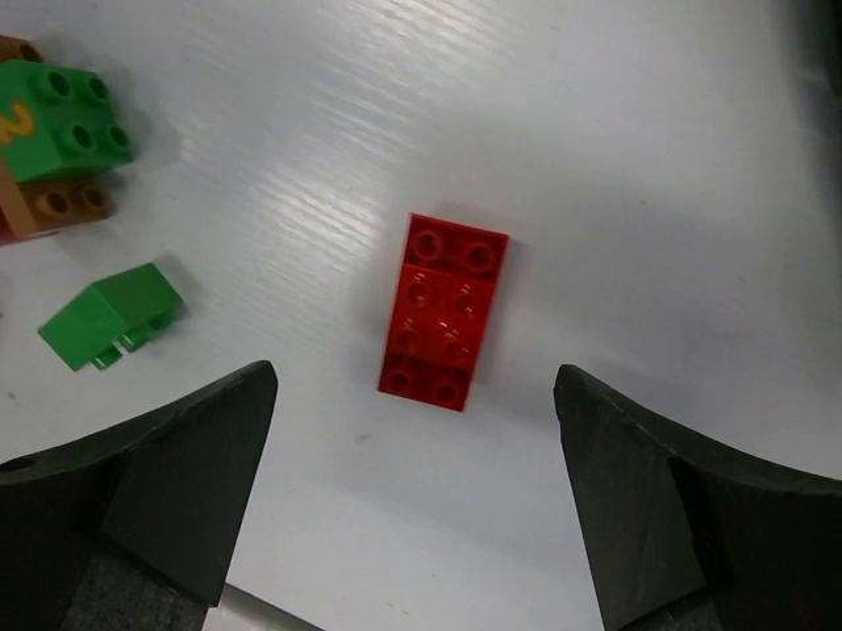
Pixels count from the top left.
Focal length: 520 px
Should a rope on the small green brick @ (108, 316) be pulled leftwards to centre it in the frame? No
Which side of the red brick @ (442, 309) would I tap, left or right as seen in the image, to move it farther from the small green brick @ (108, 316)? Left
